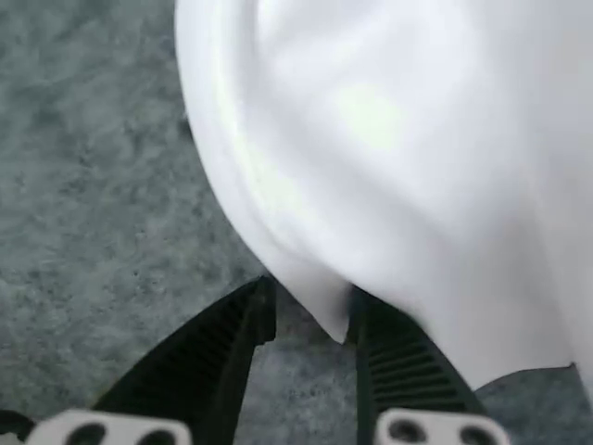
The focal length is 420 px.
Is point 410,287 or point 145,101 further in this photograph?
point 410,287

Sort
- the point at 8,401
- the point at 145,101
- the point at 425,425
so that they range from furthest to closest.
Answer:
1. the point at 8,401
2. the point at 145,101
3. the point at 425,425

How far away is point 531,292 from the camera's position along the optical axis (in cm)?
12.2

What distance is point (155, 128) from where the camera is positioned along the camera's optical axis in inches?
4.03

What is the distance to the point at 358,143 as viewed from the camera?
0.103 metres

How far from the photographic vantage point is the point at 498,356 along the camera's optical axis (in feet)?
0.436

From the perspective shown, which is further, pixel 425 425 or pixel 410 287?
pixel 410 287

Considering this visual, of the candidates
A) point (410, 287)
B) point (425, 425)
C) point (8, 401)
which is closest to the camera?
point (425, 425)

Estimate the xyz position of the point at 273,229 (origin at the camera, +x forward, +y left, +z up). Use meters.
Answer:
(0.112, 0.009, -0.002)

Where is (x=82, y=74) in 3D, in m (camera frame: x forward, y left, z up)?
(0.097, 0.052, 0.034)

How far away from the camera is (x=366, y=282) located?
117 mm

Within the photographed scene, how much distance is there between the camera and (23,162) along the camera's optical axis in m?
0.107

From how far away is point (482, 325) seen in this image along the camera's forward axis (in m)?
0.128

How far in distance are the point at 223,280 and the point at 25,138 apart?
6.2 cm

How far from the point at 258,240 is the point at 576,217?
85 mm

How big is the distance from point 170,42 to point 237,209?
4.3 centimetres

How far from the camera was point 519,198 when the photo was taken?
10.9 cm

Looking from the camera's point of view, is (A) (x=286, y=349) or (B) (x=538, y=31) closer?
(B) (x=538, y=31)

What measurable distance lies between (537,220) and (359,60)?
6.3 centimetres

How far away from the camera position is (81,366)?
13.8 cm

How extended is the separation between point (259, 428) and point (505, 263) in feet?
0.331

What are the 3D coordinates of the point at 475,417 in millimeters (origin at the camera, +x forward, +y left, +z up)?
(75, -31, -35)

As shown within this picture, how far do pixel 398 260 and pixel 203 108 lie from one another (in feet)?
0.215
